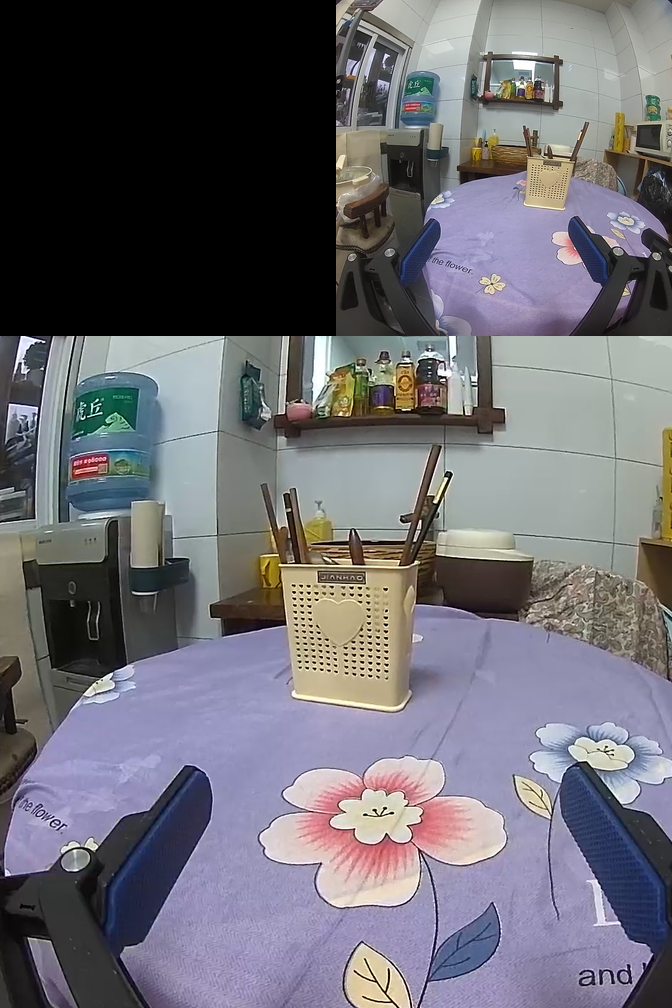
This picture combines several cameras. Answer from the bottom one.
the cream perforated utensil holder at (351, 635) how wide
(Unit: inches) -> around 5.4 in
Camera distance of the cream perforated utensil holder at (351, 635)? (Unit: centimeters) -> around 44.9 cm
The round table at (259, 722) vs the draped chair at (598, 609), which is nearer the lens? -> the round table
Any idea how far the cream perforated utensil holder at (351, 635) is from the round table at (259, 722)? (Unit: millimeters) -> around 131 mm
